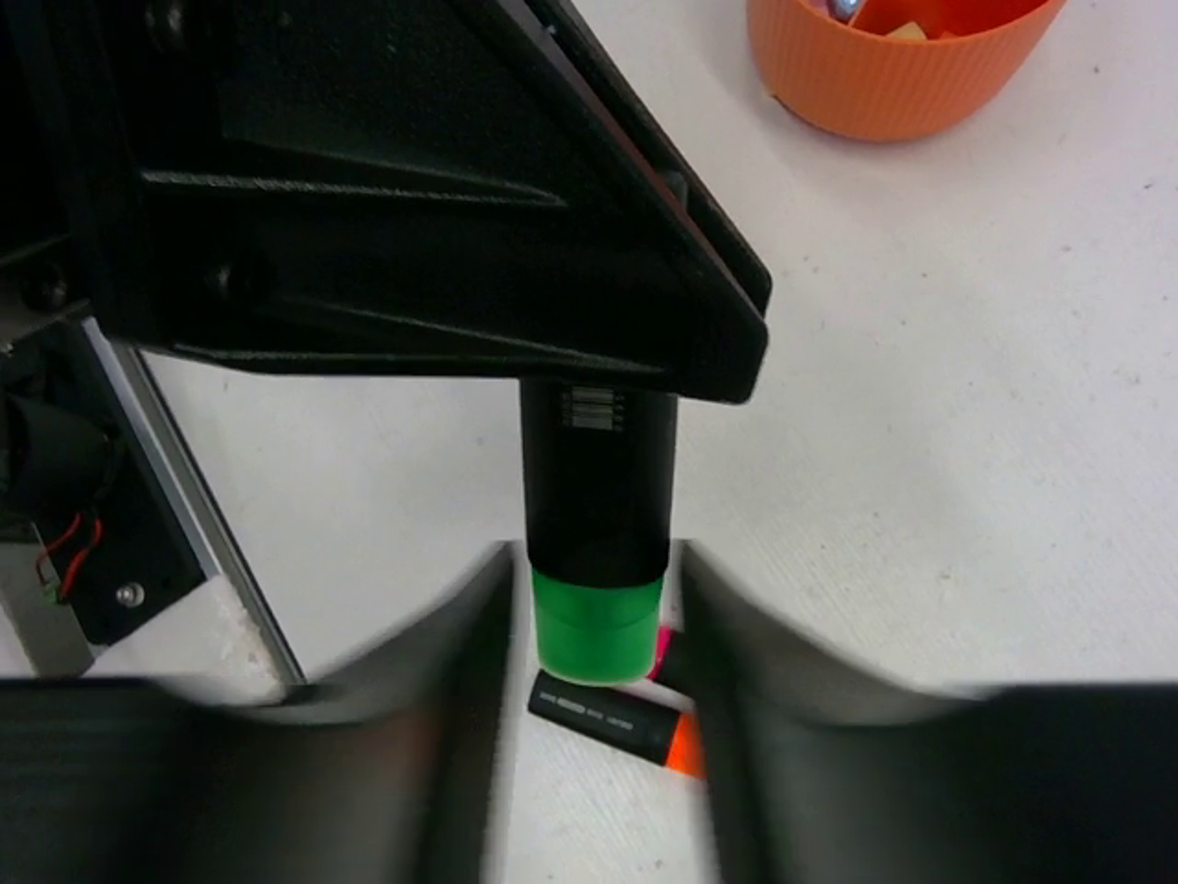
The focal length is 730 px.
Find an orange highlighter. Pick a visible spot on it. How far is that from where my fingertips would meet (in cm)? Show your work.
Where the fingertips would meet: at (596, 540), depth ≈ 14.9 cm
Orange highlighter: at (628, 722), depth ≈ 34.6 cm
Forward = object depth - fingertip depth = 34.6 - 14.9 = 19.7 cm
Right of the fingertips ≈ 1.3 cm
Down from the fingertips ≈ 11.1 cm
Total distance = √(forward² + right² + down²) = √(19.7² + 1.3² + 11.1²) = 22.6 cm
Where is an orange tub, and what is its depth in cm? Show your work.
Location: (860, 83)
Edge pixels: (761, 70), (1015, 70)
Apparent size = 1015 - 761 = 254 px
Physical size ≈ 11.8 cm
Depth = focal length · physical size / apparent size = 730 · 11.8 / 254 = 33.9 cm
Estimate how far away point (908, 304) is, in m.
0.38
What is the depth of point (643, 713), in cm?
34.7
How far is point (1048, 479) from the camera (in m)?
0.35
